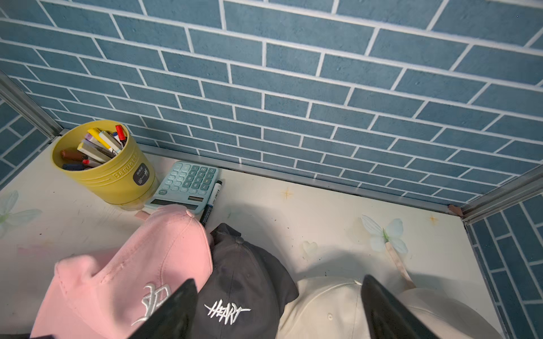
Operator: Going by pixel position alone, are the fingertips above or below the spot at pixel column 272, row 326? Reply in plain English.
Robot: The fingertips appear above the spot at pixel column 272, row 326 in the frame.
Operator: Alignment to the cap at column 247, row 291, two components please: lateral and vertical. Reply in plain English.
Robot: Translate 42 millimeters to the left and 194 millimeters down.
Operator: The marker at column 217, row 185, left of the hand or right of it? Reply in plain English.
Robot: The marker at column 217, row 185? left.
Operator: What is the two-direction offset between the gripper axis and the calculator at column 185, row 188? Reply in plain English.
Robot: In the end effector's frame, pointing the fingers straight at the calculator at column 185, row 188 calls for a shift of 214 millimeters to the left and 141 millimeters down.
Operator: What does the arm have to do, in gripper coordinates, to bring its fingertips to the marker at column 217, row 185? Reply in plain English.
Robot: Using the gripper's own axes, the move from the fingertips to the marker at column 217, row 185 is 144 millimeters to the left, 145 millimeters down and 352 millimeters forward.
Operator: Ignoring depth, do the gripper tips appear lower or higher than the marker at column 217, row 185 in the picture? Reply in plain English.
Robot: The gripper tips are lower in the picture.
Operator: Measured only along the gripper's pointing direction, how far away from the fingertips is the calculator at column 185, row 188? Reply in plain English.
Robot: 328 millimeters.
